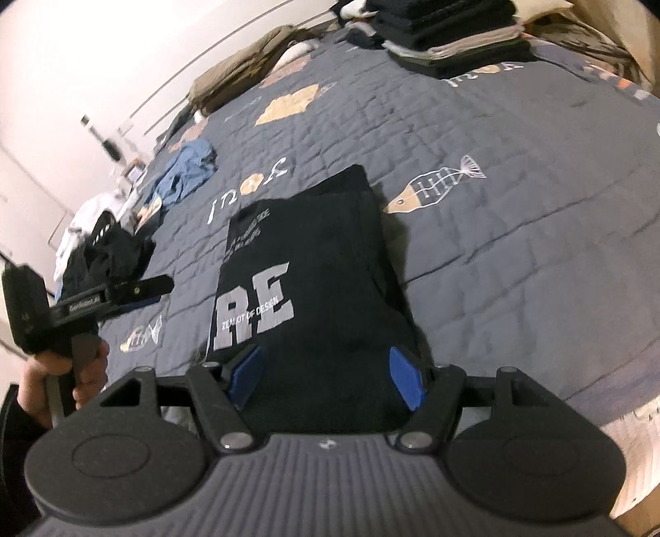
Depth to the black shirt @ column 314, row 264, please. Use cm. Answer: It's about 31 centimetres away.
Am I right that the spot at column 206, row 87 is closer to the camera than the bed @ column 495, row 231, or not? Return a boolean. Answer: false
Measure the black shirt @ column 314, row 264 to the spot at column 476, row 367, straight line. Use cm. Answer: It comes to 18 centimetres.
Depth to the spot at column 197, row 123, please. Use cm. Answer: I'd estimate 132 centimetres.
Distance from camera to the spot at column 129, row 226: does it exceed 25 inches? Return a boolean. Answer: true
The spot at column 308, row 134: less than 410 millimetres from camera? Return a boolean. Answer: false
